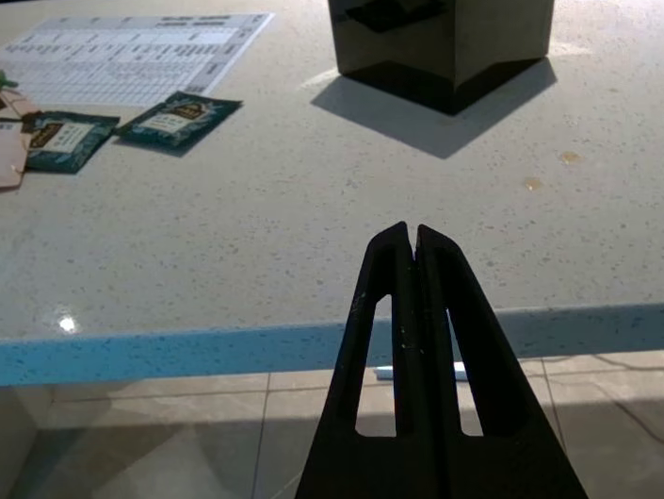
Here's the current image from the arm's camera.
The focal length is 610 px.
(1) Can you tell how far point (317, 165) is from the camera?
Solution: 44.2 centimetres
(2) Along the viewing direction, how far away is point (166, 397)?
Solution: 149.4 centimetres
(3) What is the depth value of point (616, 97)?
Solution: 46.7 centimetres
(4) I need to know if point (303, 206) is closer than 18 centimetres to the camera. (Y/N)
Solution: N
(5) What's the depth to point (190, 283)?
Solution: 35.6 centimetres
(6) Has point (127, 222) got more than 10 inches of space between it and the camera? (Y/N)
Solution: Y
